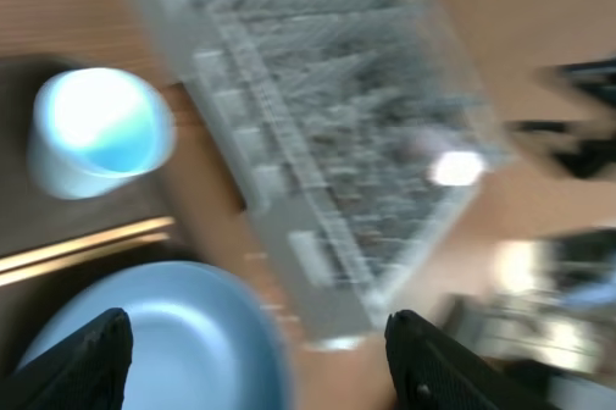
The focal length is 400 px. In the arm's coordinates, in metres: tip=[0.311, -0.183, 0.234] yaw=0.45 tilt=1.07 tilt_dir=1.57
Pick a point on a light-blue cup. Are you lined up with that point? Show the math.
Light-blue cup: pixel (104, 131)
Where the gripper would land if it went straight down: (38, 358)
Error right in the picture: about 0.000 m
Error up in the picture: about 0.158 m
Picture right, in the arm's axes = (cos(yaw), sin(yaw)) = (cos(0.45), sin(0.45)) = (0.900, 0.435)
Picture up, in the arm's axes = (-sin(yaw), cos(yaw)) = (-0.435, 0.900)
Move = error right * picture right + error up * picture up = 0.000 * (0.900, 0.435) + 0.158 * (-0.435, 0.900) = (-0.069, 0.142) m
Target = tip + move = (0.311, -0.183) + (-0.069, 0.142) = (0.242, -0.041) m
Length of the move = sqrt((-0.069)^2 + 0.142^2) = 0.158 m
Lined up (within 0.02 m)? 0.158 >= 0.02, so no
